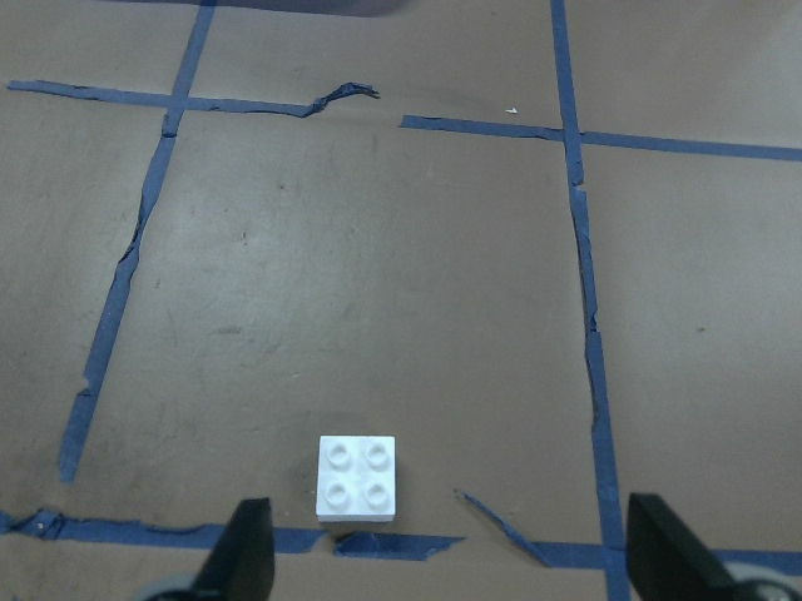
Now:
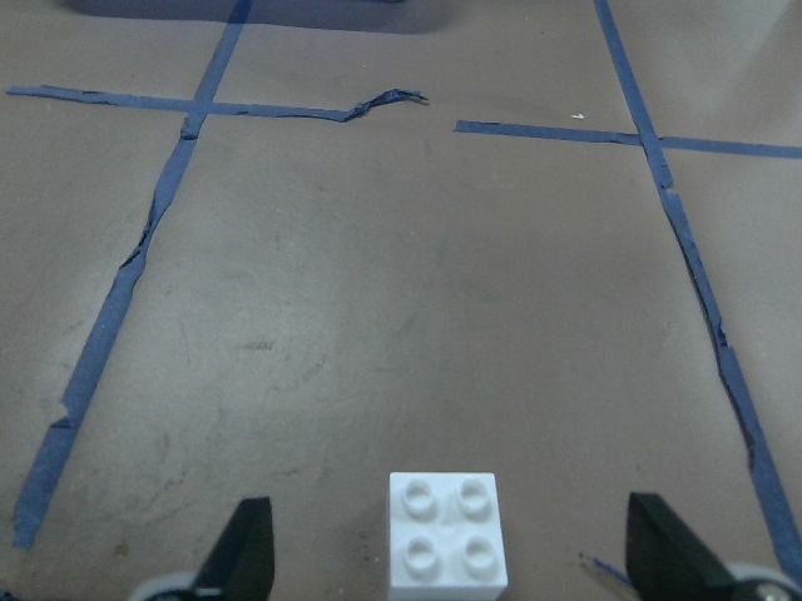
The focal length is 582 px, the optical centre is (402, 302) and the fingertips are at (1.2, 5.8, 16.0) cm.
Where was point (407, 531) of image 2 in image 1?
[329, 478]
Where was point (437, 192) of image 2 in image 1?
[380, 189]
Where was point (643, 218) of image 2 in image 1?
[551, 215]
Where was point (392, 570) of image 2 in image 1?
[318, 503]
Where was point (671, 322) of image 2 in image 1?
[555, 310]
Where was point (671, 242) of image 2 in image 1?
[570, 237]
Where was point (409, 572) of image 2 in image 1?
[328, 505]
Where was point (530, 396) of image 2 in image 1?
[436, 371]
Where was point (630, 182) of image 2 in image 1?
[547, 179]
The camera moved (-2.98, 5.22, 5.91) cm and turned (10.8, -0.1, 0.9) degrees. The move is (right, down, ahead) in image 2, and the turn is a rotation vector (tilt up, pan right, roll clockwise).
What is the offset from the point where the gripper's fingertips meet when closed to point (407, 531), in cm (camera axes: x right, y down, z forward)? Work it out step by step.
Match in image 1: (329, 478)
Lens distortion: small
With the camera's turn undone = (329, 478) rotated by (-10.8, 0.1, -0.9) degrees = (328, 608)
Disparity in x = 328 - 407 = -79 px
Pixels from centre = 328 - 402 = -74 px
Depth = (focal length × move right - pixels from centre × move ahead) / disparity = (582 × (-2.98) - (-74) × 5.91) / (-79) = (-1734.36 - (-437.34)) / (-79) = -1297.02 / (-79) = 16.4 cm
Right of the camera = (x - centre x) × depth / focal length = (407 - 402) × 16.4 / 582 = 0.1 cm
Down from the camera = (y - centre y) × depth / focal length = (531 - 302) × 16.4 / 582 = 6.5 cm
From the fingertips = (right, down, depth) - fingertips = (0.1, 6.5, 16.4) - (1.2, 5.8, 16.0) = (-1.1, 0.7, 0.4) cm
Is that point where the fingertips would close? yes
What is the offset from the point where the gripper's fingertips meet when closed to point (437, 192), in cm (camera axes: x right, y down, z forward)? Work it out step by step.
Match in image 1: (380, 189)
Lens distortion: small
With the camera's turn undone = (380, 189) rotated by (-10.8, 0.1, -0.9) degrees = (381, 300)
Disparity in y = 300 - 192 = 108 px
Pixels from centre = 300 - 302 = -2 px
Depth = (focal length × move down - pixels from centre × move ahead) / disparity = (582 × 5.22 - (-2) × 5.91) / 108 = (3038.04 - (-11.82)) / 108 = 3049.86 / 108 = 28.2 cm
Right of the camera = (x - centre x) × depth / focal length = (437 - 402) × 28.2 / 582 = 1.7 cm
Down from the camera = (y - centre y) × depth / focal length = (192 - 302) × 28.2 / 582 = -5.3 cm
From the fingertips = (right, down, depth) - fingertips = (1.7, -5.3, 28.2) - (1.2, 5.8, 16.0) = (0.5, -11.1, 12.2) cm
Is that point where the fingertips would close? no
